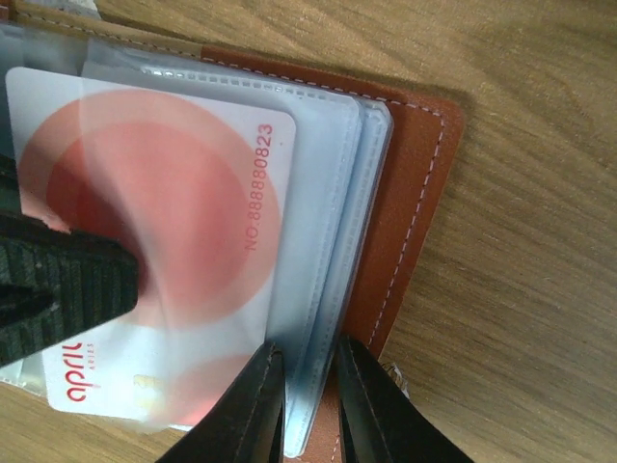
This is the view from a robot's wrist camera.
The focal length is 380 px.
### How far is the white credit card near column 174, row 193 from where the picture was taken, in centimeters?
8.1

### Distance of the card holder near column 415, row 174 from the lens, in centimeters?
8.1

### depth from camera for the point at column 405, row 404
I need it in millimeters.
62

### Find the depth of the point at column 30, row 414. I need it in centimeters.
12.9

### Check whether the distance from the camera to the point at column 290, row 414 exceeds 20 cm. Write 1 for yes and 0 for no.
0

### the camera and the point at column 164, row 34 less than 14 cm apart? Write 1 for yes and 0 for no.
1

